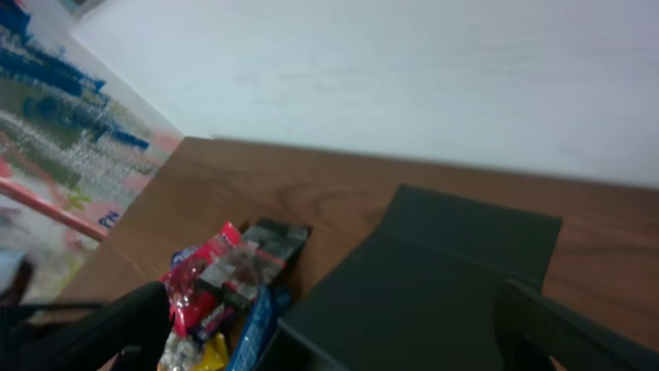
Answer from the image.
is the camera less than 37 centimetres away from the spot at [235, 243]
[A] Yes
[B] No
[B]
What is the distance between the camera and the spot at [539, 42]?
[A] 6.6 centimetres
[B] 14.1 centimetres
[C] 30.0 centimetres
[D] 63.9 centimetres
[C]
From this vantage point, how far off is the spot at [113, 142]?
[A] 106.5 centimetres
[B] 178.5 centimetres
[A]
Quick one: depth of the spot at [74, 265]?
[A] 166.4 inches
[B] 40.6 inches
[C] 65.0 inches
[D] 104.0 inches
[B]
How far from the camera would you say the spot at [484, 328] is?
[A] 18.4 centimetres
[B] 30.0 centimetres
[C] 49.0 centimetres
[B]
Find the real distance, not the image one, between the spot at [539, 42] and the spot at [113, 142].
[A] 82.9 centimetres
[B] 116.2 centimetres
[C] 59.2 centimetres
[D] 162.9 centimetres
[B]
